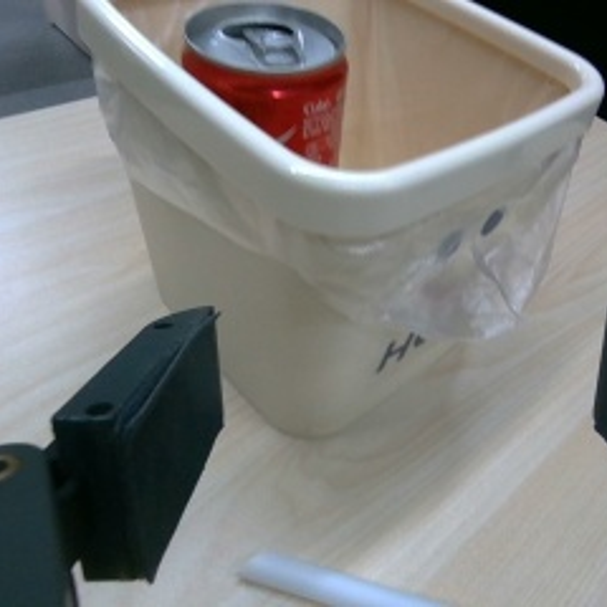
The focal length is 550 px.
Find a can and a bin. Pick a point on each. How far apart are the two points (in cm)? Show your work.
Can: at (264, 49), depth ~ 17.9 cm
Bin: at (367, 261), depth ~ 16.1 cm
Offset in the image plane ~ 7.9 cm
Depth offset = 17.9 - 16.1 = 1.8 cm
Distance = sqrt(offset in the image plane**2 + depth offset**2) = sqrt(7.9**2 + 1.8**2) = 8.1 cm
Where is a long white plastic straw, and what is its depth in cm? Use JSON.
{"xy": [276, 572], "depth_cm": 20.8}
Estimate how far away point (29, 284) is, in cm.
29.0
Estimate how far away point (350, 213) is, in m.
0.14
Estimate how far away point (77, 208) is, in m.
0.33
